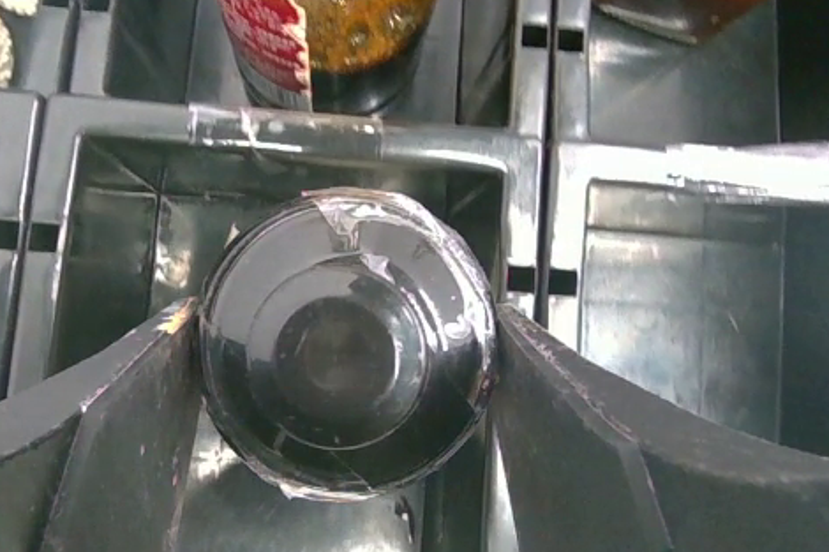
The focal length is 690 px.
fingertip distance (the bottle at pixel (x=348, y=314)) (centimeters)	2.9
